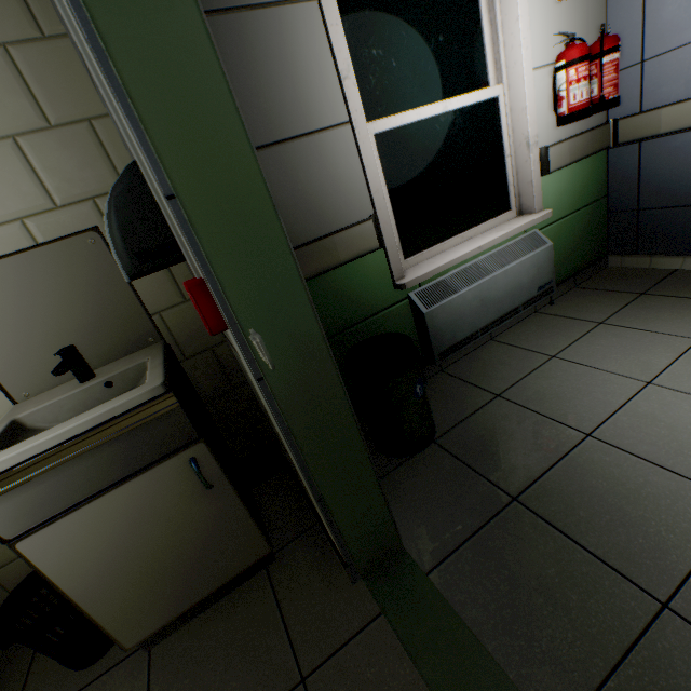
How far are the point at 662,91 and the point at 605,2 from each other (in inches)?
28.3

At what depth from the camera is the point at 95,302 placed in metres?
1.44

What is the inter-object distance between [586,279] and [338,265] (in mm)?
2389

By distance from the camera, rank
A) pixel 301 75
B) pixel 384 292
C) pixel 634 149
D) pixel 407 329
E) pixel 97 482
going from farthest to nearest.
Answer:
1. pixel 634 149
2. pixel 407 329
3. pixel 384 292
4. pixel 301 75
5. pixel 97 482

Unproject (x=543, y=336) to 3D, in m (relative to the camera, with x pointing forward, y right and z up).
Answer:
(2.42, 1.39, 0.06)

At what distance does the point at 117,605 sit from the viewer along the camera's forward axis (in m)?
1.21

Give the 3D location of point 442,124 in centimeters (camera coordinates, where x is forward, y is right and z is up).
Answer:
(213, 60, 136)

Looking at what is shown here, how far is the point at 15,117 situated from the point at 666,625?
261 centimetres

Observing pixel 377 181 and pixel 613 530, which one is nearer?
pixel 613 530

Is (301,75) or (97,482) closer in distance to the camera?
(97,482)

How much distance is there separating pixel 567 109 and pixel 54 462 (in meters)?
3.16

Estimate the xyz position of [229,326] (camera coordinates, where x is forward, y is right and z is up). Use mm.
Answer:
(911, -306, 50)

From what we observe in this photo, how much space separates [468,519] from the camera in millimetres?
1416

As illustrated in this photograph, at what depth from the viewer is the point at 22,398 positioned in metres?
1.41

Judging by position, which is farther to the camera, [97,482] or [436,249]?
[436,249]

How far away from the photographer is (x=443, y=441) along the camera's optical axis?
184cm

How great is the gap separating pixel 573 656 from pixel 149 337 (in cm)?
187

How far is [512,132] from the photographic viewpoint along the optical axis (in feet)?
7.73

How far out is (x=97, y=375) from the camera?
138 centimetres

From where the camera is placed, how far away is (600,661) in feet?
3.10

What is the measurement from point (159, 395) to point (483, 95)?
253cm

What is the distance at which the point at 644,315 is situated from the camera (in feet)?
7.43

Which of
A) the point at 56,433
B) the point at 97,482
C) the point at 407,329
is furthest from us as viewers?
the point at 407,329
